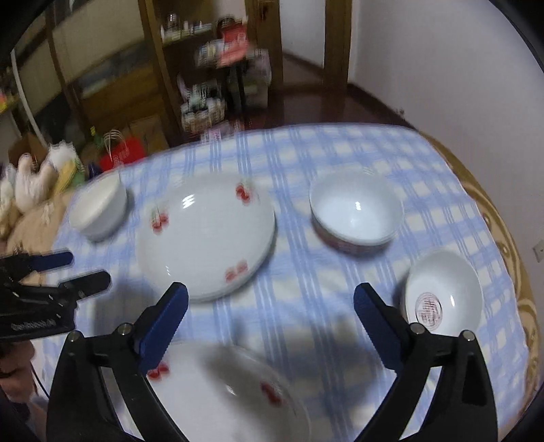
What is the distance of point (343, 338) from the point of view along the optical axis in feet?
0.59

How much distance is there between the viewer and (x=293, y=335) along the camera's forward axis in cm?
18.8

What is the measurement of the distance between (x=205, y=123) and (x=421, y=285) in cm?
123.0

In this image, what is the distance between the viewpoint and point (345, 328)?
0.603ft

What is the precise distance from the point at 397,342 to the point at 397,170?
31.9 cm

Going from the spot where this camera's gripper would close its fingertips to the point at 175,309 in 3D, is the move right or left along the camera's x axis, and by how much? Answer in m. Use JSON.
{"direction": "left", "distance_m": 0.047}

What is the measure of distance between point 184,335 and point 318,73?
2.17 meters

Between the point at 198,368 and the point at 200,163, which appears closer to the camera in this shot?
the point at 198,368

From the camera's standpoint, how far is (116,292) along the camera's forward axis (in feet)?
0.74

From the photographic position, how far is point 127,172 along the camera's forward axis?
0.37 m

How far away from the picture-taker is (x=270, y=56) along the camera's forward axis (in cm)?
133.7

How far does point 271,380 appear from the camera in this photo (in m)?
0.15

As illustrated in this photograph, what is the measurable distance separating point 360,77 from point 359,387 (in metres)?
2.13

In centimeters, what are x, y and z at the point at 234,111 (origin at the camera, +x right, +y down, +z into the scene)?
(-27.2, -82.9, 133.9)

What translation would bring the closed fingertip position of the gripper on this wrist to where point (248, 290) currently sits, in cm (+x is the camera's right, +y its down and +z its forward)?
(-2.6, 3.3, 9.0)

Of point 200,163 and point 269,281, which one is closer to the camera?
point 269,281

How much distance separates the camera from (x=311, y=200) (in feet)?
0.72

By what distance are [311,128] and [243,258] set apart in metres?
0.29

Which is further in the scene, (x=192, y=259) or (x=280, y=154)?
(x=280, y=154)

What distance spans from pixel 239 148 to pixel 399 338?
371 mm

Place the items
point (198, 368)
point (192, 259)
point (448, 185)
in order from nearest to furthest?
point (198, 368) → point (192, 259) → point (448, 185)

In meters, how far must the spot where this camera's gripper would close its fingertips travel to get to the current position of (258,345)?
0.10

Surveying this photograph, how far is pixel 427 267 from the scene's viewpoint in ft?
0.60

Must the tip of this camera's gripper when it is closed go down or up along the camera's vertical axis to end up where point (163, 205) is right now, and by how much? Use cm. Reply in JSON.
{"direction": "up", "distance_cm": 6.7}

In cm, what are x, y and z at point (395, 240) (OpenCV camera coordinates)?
(15.7, 1.8, 23.3)

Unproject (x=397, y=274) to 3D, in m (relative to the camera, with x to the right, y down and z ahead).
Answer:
(0.147, 0.057, 0.208)

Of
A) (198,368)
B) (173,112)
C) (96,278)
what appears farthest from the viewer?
(173,112)
